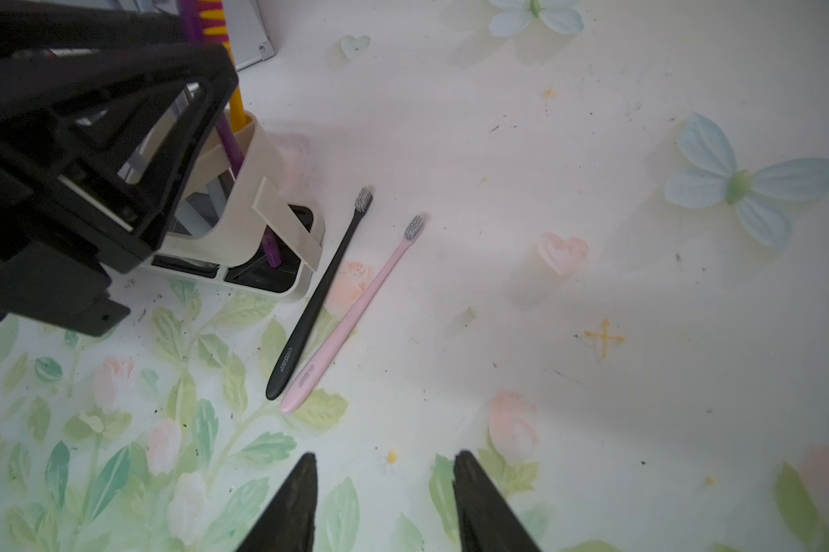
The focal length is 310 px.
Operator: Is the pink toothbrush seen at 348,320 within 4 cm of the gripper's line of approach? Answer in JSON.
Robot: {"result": false}
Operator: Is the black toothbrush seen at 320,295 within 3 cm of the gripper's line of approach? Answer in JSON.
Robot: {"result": false}
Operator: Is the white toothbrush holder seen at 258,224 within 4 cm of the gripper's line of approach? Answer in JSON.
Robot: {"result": false}
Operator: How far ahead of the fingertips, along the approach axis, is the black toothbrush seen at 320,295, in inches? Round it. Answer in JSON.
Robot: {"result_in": 7}
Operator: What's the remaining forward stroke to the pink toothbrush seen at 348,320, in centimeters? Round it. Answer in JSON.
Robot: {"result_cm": 15}
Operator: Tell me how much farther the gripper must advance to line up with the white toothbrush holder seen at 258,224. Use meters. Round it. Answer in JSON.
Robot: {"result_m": 0.12}
